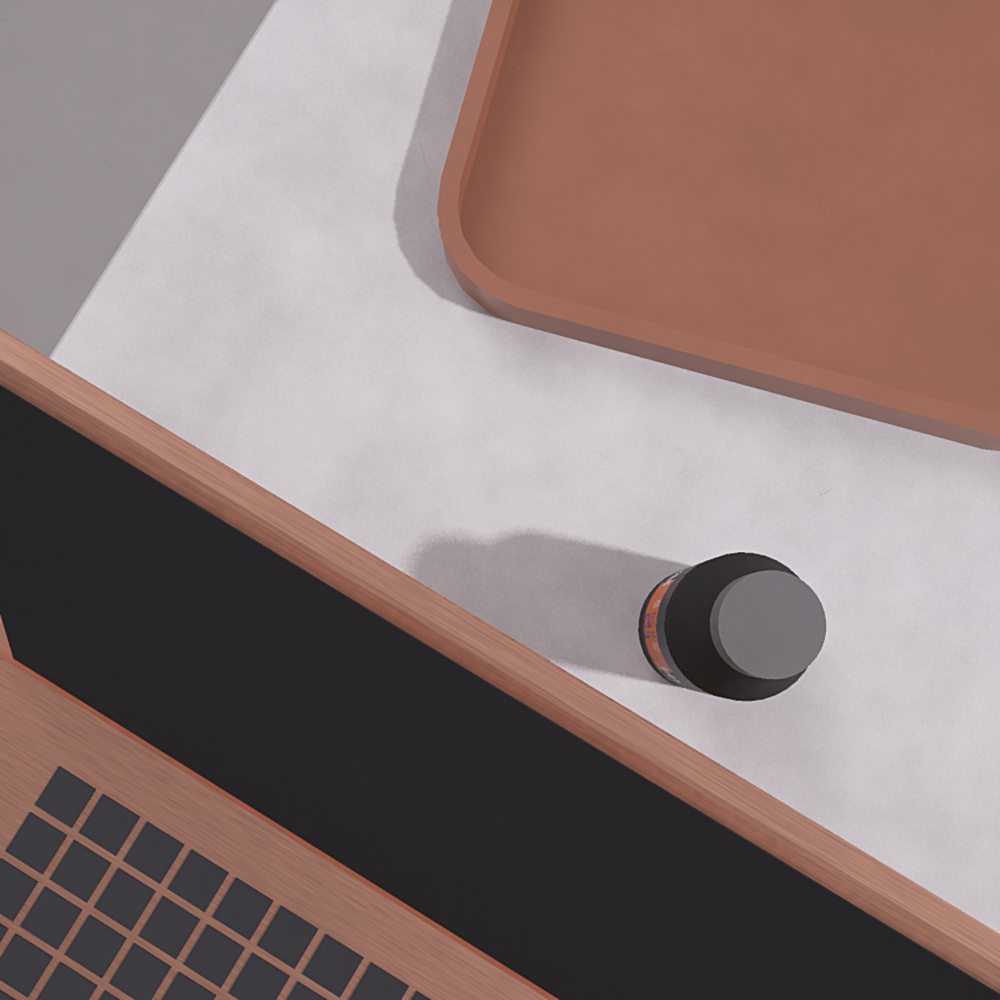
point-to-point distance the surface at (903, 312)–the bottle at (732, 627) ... 195 mm
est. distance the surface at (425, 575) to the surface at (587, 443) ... 80 mm
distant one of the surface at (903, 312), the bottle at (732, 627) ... the surface at (903, 312)
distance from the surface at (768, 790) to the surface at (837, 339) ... 174 mm
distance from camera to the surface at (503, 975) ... 429 mm
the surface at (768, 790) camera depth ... 449 mm
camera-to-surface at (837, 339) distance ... 466 mm
